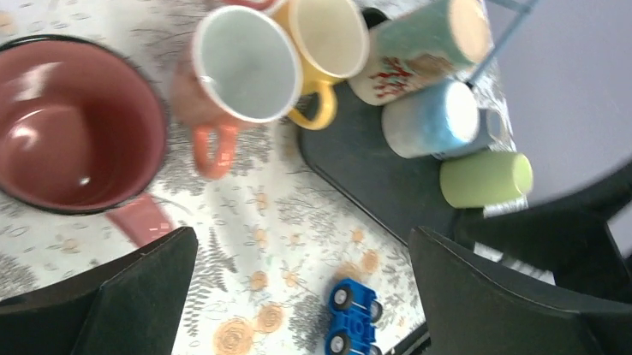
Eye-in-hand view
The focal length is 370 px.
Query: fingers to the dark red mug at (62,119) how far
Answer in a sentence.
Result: From the fingertips, the distance to the dark red mug at (62,119) comes to 22.6 centimetres.
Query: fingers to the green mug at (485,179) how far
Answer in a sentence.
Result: From the fingertips, the distance to the green mug at (485,179) comes to 42.1 centimetres.
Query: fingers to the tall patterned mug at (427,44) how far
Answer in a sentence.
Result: From the fingertips, the distance to the tall patterned mug at (427,44) comes to 29.2 centimetres.
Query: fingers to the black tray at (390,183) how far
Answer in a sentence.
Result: From the fingertips, the distance to the black tray at (390,183) comes to 34.8 centimetres.
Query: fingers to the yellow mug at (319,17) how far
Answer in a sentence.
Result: From the fingertips, the distance to the yellow mug at (319,17) comes to 24.7 centimetres.
